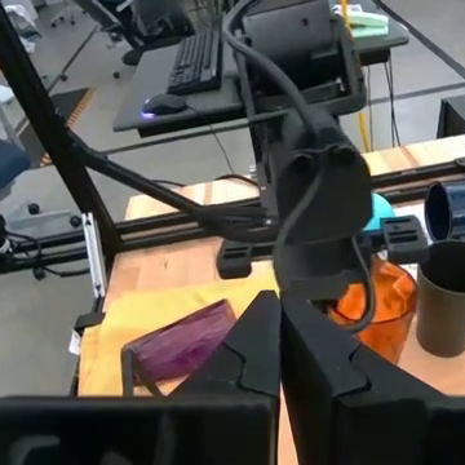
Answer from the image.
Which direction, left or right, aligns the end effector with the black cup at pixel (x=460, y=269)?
right
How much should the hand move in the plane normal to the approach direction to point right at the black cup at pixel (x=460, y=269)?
right by 0.234 meters, then down by 0.146 meters
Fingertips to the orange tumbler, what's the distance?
0.338 meters
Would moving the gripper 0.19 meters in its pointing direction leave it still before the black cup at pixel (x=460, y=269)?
yes
